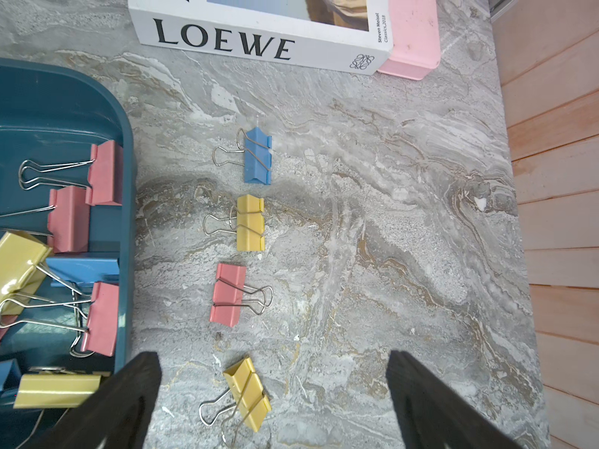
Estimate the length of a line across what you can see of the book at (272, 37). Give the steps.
True size: about 27.3 cm
Edges: (138, 37), (392, 37)
Size in the image = 392 - 138 = 254 px
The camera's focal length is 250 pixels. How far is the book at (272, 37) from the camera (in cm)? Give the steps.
Depth = focal length * true size / size in the image = 250 * 27.3 / 254 = 26.9 cm
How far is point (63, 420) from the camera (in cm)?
6.1
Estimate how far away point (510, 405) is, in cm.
31.7
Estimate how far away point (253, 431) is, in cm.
23.9
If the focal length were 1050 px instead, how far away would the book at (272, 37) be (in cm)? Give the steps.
Depth = focal length * true size / size in the image = 1050 * 27.3 / 254 = 112.9 cm
